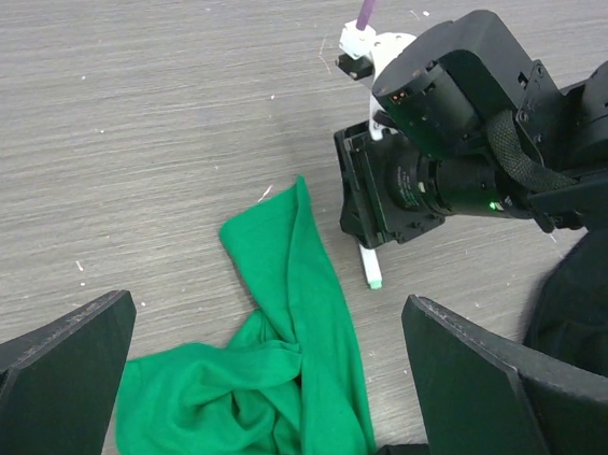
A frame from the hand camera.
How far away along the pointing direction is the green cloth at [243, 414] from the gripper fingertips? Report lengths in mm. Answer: Roughly 49 millimeters.
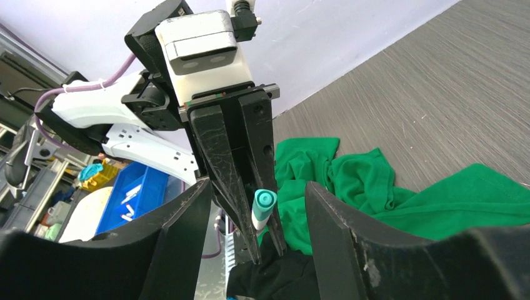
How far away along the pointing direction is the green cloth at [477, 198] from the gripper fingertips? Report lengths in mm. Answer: Roughly 97 millimeters.
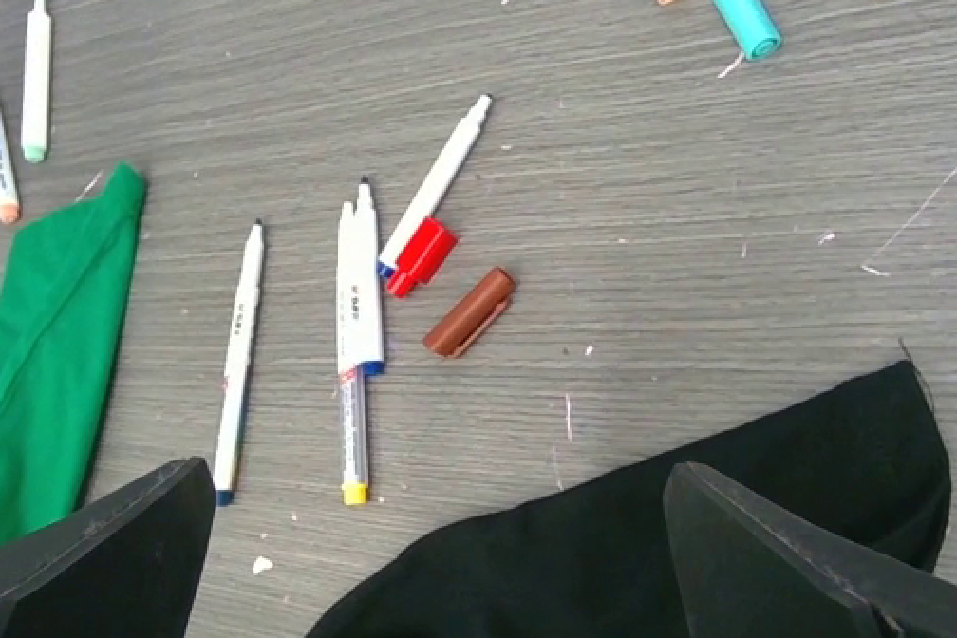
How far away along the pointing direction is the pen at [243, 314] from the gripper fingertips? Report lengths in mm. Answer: Roughly 180 millimeters.
